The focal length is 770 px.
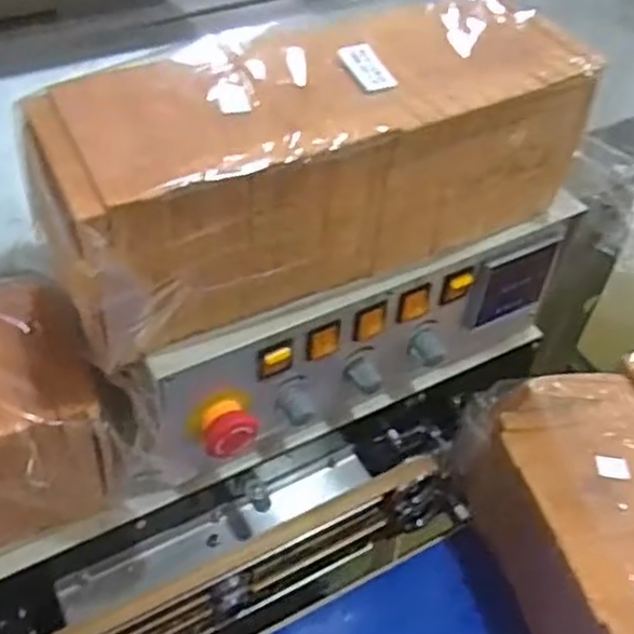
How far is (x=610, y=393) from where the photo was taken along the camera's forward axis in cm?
64.3

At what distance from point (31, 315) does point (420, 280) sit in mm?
261

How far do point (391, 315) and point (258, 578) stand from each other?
0.756 ft

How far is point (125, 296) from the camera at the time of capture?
417mm

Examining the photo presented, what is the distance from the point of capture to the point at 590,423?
0.613m

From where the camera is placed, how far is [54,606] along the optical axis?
0.551m

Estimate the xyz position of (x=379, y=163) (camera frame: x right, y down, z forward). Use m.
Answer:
(0.036, -0.088, 0.441)

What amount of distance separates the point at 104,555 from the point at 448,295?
0.314 m

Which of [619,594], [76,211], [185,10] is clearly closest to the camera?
[76,211]

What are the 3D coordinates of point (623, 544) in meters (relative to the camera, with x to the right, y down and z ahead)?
(0.212, 0.157, 0.545)

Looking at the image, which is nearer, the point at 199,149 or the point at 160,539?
the point at 199,149

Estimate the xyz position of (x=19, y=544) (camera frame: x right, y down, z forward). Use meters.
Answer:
(-0.200, 0.153, 0.522)

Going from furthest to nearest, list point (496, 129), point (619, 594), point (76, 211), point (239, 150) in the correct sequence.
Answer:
1. point (619, 594)
2. point (496, 129)
3. point (239, 150)
4. point (76, 211)

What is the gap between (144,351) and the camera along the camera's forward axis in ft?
1.487

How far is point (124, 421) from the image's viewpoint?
1.609ft

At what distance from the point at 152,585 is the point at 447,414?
27.3 centimetres

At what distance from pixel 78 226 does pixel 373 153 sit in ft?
0.544

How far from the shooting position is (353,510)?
2.006ft

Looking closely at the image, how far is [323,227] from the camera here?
453 millimetres

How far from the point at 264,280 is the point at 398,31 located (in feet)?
0.633

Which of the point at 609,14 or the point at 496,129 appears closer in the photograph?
the point at 496,129

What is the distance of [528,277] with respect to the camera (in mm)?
613

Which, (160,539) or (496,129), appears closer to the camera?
(496,129)
